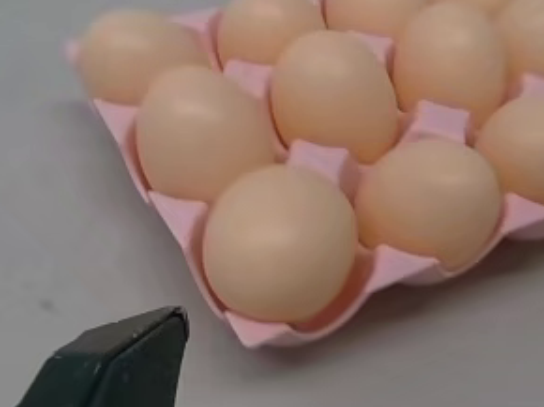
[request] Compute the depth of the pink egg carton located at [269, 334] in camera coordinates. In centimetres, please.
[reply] The pink egg carton located at [269, 334] sits about 18.6 cm away.
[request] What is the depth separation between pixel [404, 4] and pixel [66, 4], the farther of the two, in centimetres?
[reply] Looks like 5.2 cm.
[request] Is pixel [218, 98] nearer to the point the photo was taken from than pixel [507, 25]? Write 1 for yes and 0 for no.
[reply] 1
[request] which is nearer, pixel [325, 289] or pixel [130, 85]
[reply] Pixel [325, 289] is the nearer one.
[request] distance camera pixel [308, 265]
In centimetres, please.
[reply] I'd estimate 18.7 cm.
